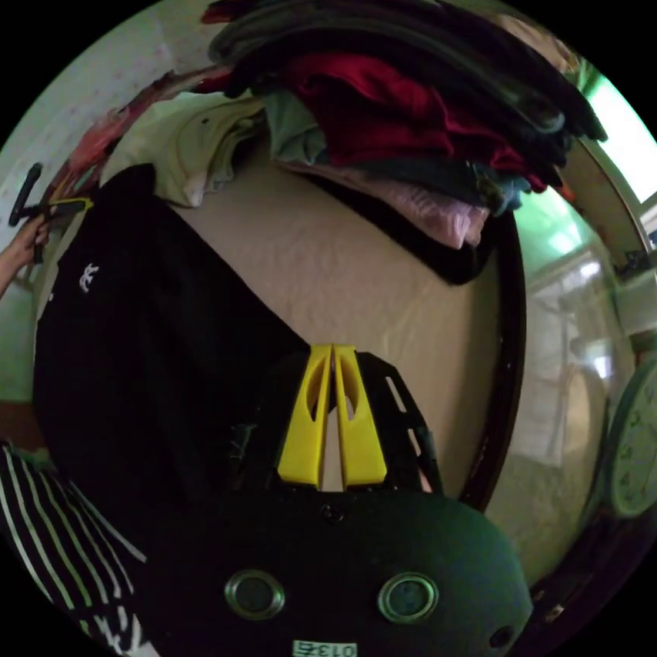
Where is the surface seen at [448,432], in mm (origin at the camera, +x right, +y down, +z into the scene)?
(144, 121, 213)

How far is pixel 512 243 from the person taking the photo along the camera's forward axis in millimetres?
225

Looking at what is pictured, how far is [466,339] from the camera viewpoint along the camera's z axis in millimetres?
237

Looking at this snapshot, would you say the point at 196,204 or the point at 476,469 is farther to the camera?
the point at 196,204

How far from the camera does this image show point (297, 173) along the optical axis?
29.1 cm

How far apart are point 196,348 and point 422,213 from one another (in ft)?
1.026

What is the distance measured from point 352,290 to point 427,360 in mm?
119

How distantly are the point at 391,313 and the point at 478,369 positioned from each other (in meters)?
0.135

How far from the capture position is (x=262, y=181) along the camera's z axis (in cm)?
28.9

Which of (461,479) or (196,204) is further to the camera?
(196,204)

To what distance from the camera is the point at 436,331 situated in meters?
0.239

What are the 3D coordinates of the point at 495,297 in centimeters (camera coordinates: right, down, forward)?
(23.5, -4.9, 25.0)

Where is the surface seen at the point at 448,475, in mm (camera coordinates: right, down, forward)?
(149, 178, 201)

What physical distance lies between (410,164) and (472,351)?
0.753 feet

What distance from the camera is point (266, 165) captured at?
0.298 m

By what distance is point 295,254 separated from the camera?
258mm

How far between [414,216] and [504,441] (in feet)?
0.926

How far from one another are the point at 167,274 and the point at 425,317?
13.19 inches

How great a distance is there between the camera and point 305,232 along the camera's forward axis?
0.265 m

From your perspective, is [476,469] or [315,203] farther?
[315,203]

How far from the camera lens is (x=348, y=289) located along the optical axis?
248 mm
